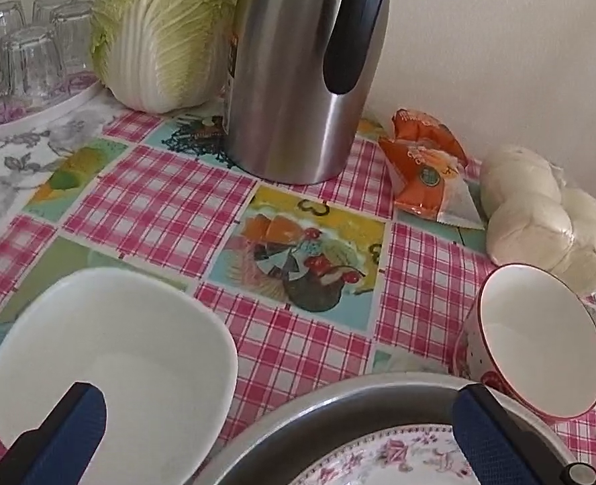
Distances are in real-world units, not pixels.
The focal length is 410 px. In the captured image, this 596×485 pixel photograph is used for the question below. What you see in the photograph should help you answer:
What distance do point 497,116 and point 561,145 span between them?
102 mm

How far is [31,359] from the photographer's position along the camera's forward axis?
6.48 inches

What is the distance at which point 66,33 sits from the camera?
36.3 centimetres

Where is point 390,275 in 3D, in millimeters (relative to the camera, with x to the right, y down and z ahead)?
(71, 25, 311)

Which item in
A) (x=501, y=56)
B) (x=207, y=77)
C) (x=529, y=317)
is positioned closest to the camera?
(x=529, y=317)

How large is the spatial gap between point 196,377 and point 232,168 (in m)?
0.217

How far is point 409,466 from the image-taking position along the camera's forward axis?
17.5cm

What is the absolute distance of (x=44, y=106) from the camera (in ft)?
1.201

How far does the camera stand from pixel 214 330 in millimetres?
185

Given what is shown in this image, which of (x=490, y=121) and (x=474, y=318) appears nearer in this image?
(x=474, y=318)

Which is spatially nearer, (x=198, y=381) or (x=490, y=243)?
(x=198, y=381)

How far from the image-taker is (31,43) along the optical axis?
0.317 metres

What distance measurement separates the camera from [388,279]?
1.008 feet

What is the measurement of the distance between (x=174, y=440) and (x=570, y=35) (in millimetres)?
551

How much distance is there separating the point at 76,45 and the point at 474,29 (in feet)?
1.478

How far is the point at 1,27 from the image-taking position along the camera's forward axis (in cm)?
36.7

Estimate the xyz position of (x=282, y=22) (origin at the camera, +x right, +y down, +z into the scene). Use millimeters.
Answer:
(-10, -162, 273)

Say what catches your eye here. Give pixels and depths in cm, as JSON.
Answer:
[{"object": "square white bowl", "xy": [117, 365], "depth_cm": 21.7}, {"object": "red-rimmed strawberry bowl", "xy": [540, 345], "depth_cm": 26.7}, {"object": "orange packet", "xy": [426, 170], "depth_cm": 34.4}, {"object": "cabbage", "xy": [164, 9], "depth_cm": 29.5}, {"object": "steel thermos jug", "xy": [312, 29], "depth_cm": 27.3}]
